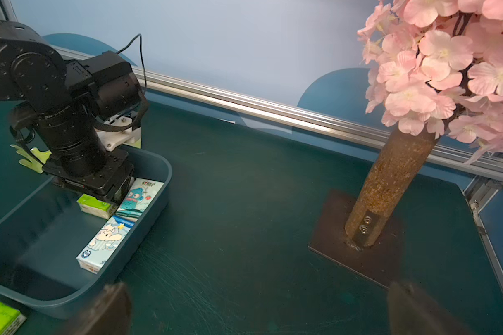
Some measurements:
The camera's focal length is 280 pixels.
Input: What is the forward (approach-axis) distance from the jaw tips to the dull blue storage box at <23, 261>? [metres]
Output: 0.212 m.
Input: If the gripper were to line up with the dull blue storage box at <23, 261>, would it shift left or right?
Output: Left.
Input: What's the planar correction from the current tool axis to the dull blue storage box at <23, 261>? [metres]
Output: Left: 0.321 m, down: 0.218 m.
